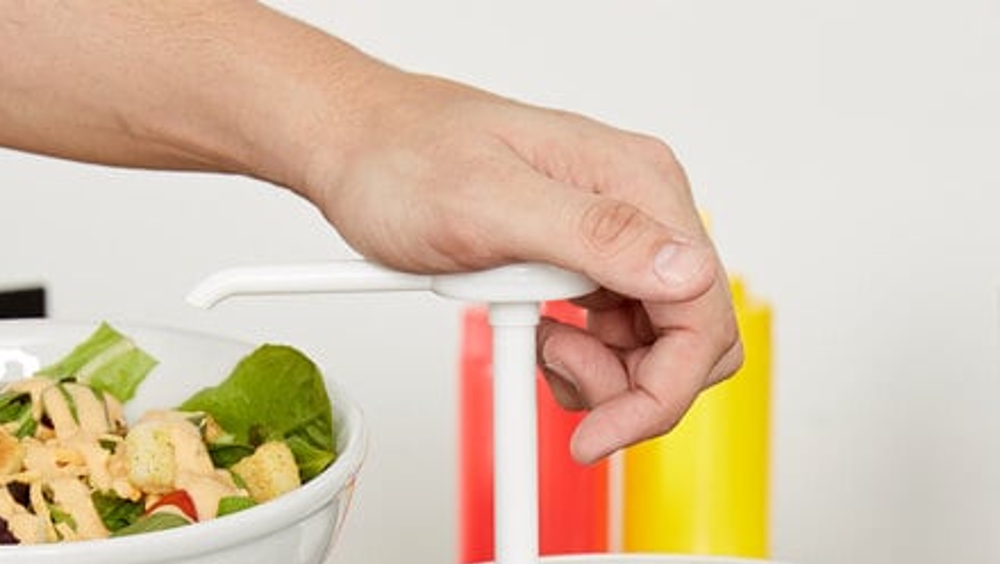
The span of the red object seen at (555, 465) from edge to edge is 0.06 metres.
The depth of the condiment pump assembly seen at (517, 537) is 1.08 metres.
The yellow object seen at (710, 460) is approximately 0.06 metres in width.
